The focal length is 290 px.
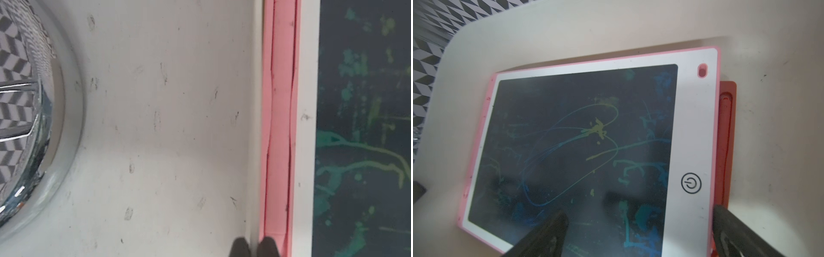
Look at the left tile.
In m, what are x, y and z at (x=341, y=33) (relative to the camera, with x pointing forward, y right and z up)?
(0.129, 0.062, 0.040)

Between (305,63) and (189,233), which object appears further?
(189,233)

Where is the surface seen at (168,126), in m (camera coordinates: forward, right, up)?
(0.169, -0.020, 0.001)

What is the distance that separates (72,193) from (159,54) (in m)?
0.087

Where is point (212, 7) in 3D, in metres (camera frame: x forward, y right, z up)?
(0.170, 0.005, 0.066)

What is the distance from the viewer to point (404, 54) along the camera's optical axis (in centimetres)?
12.5

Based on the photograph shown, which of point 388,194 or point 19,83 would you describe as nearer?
point 388,194

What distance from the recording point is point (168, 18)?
0.171m

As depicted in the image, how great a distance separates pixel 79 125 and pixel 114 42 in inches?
1.89

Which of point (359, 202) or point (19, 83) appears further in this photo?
point (19, 83)

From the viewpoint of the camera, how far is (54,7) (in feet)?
0.563

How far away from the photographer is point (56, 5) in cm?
17.2

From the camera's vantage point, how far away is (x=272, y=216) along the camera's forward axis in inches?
5.40

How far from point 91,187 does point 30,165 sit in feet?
0.102

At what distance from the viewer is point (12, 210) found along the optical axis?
0.158m

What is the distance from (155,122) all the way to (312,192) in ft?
0.299

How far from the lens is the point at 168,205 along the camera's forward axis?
0.544 feet

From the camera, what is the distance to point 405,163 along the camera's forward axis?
126 millimetres

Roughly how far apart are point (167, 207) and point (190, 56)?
0.081m

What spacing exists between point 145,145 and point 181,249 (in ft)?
0.187

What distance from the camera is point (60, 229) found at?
167 millimetres
